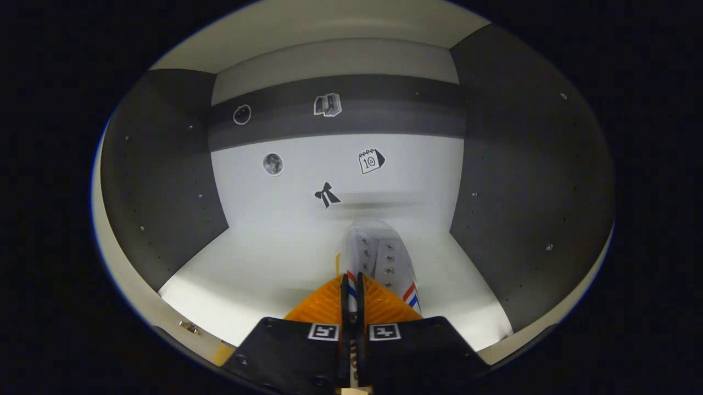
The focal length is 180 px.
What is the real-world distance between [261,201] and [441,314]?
0.350m

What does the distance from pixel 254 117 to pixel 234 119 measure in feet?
0.155

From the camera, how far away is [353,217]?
0.305 m

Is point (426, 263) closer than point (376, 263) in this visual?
No

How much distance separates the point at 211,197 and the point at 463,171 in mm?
488

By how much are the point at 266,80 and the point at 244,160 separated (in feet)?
0.564

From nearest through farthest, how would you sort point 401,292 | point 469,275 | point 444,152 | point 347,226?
point 401,292
point 469,275
point 444,152
point 347,226

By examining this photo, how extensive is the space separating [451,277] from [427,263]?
0.165 feet

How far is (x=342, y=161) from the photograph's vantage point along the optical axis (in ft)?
0.870

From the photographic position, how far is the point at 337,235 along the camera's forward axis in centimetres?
31.9

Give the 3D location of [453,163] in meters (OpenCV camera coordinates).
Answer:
(0.170, -0.074, 0.254)

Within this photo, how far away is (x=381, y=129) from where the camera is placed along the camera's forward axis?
0.792 feet

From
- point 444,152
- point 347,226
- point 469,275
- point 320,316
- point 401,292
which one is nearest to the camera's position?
point 320,316

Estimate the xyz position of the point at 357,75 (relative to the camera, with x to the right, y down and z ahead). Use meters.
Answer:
(0.007, -0.222, 0.204)

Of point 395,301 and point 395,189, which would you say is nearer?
point 395,301

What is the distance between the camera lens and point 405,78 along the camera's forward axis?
201 millimetres

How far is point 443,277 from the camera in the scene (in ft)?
0.666

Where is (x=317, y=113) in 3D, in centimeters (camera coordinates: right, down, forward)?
(-5.4, -15.3, 23.4)

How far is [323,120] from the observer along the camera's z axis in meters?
0.239

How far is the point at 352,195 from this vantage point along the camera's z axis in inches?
11.33

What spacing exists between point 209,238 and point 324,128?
0.336 metres

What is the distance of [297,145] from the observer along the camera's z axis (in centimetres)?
25.6

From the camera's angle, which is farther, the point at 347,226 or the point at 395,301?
the point at 347,226
